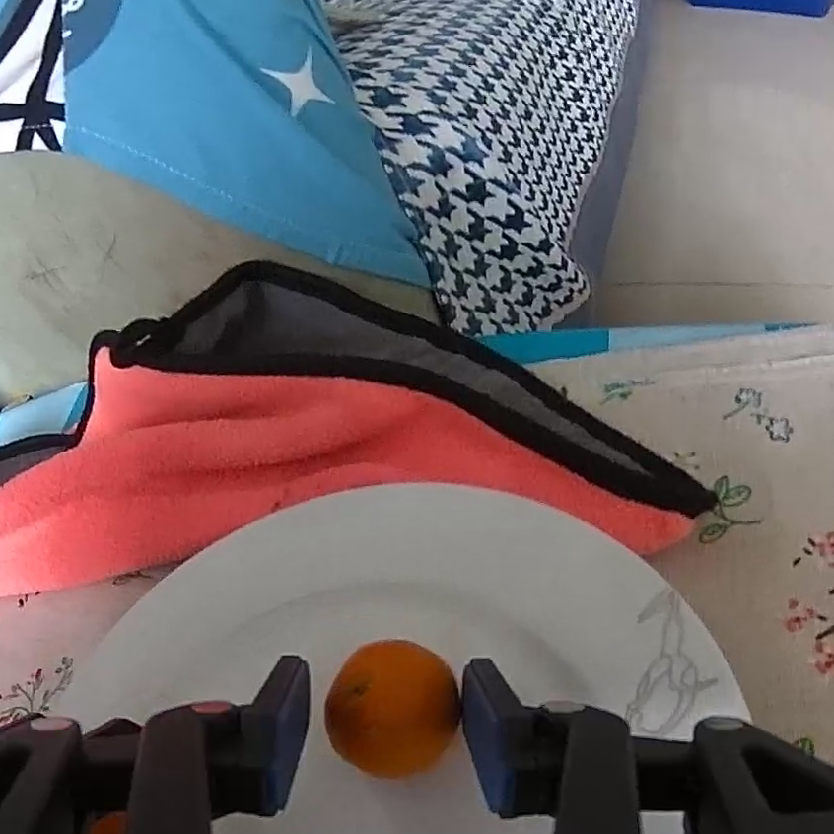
width (the orange seen at (390, 713)): 2.5cm
lens-to-white plate distance: 19.9cm
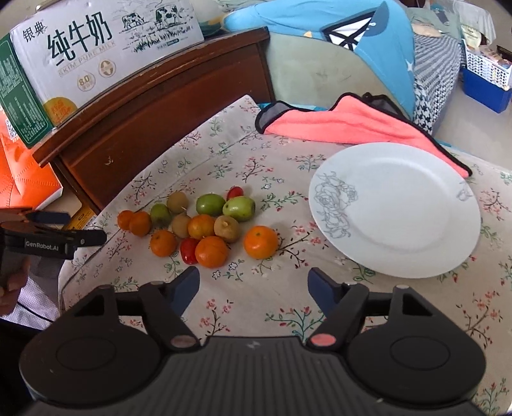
lens-to-milk carton box seen at (137, 35) distance: 29.1cm
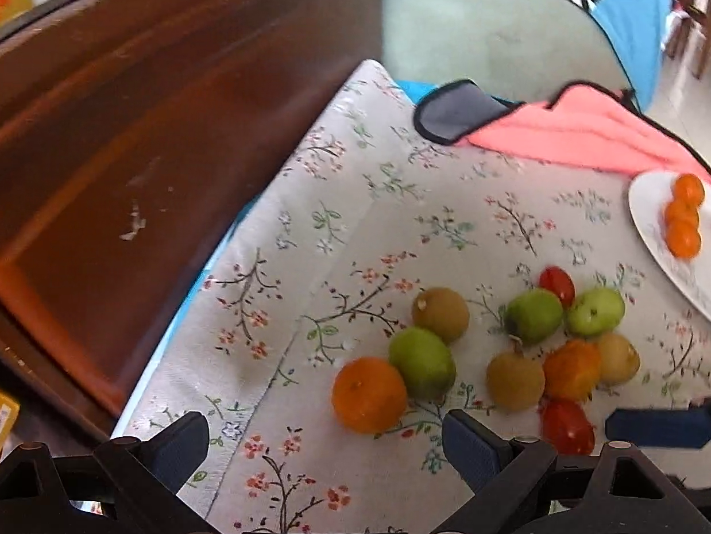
lens-to-orange seen at (368, 390) distance: 18.0cm
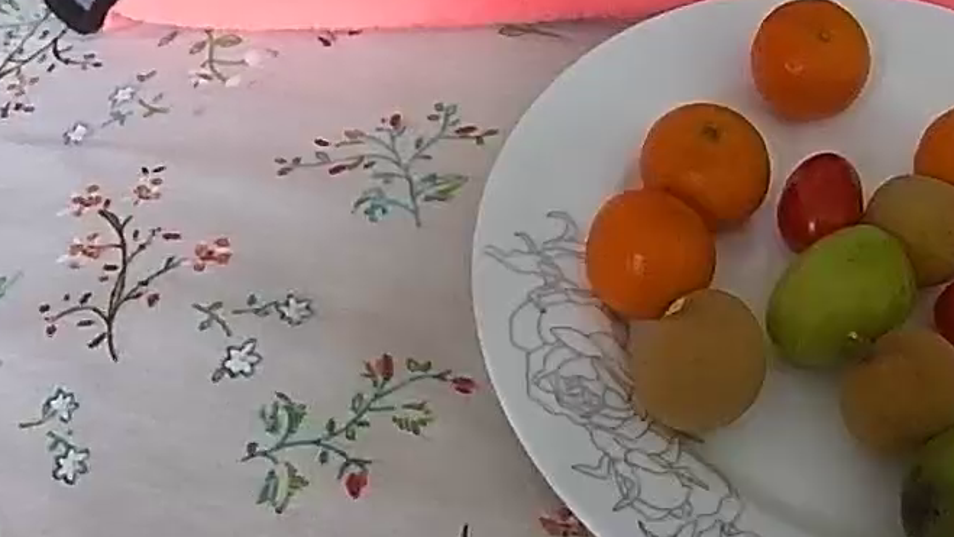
lens-to-white plate distance: 22.0cm
